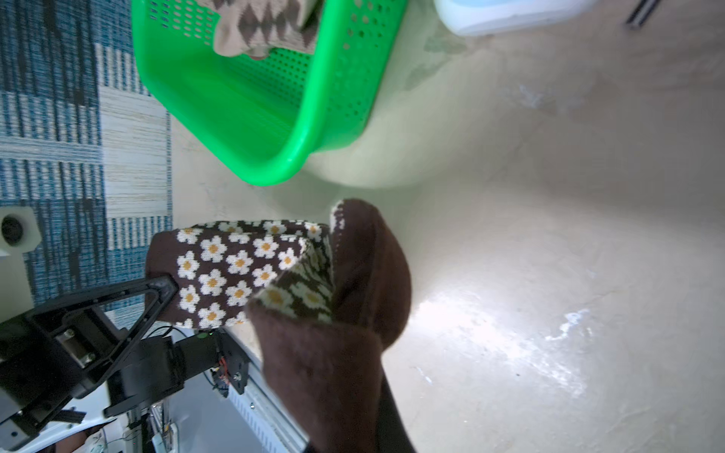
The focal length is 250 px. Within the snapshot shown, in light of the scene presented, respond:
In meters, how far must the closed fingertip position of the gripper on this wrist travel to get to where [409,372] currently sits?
0.164

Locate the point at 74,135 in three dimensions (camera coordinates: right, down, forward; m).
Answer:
(-0.551, -0.160, 0.493)

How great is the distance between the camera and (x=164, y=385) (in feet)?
1.253

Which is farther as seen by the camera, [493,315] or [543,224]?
[493,315]

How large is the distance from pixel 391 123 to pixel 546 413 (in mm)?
228

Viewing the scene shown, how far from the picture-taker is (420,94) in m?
0.203

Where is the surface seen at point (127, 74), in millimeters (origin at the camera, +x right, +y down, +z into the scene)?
(-478, -289, 527)

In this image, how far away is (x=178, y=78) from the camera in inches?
13.03

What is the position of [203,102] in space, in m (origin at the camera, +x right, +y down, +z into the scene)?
(-0.170, -0.125, 0.279)

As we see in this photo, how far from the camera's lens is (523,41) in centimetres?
16.0

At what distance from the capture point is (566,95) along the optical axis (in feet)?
0.490

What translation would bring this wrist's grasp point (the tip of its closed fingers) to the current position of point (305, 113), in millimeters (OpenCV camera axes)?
(-31, -110, 51)

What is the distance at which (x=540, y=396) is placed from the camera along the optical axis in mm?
171

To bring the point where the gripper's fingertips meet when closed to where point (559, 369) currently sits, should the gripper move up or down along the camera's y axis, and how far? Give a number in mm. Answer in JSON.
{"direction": "down", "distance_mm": 37}

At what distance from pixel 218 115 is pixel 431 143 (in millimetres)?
213

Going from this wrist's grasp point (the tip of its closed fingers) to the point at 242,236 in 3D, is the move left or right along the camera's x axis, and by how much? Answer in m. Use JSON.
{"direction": "left", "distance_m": 0.097}

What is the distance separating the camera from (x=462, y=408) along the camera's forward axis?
20.5 cm

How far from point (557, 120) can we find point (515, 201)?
0.161 ft

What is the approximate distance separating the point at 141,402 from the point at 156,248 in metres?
0.298

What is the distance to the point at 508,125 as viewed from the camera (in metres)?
0.169

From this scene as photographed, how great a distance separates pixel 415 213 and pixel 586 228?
0.358 feet

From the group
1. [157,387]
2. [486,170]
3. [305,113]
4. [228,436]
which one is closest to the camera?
[305,113]

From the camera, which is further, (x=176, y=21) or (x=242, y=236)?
(x=176, y=21)

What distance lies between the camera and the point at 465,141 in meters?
0.186

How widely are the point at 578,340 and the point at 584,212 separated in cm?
7.4

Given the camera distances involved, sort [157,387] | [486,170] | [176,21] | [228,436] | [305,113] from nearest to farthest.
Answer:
1. [305,113]
2. [486,170]
3. [176,21]
4. [157,387]
5. [228,436]

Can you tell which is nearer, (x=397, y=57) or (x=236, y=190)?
(x=397, y=57)
